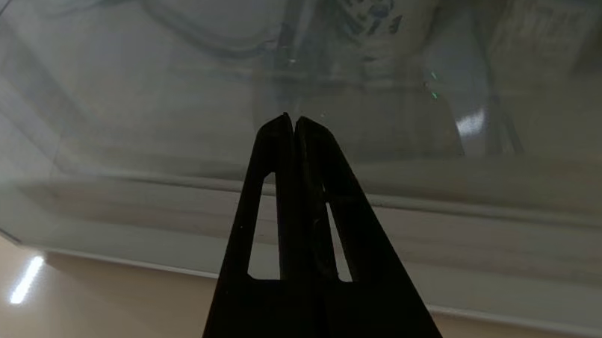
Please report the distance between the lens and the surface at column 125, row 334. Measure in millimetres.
274 mm

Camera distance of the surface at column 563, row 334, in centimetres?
24.8 cm

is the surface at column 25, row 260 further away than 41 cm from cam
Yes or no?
no

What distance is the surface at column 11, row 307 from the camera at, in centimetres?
29.0 cm

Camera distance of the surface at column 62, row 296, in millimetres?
289 mm

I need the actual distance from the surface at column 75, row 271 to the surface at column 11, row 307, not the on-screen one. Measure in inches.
1.8 in

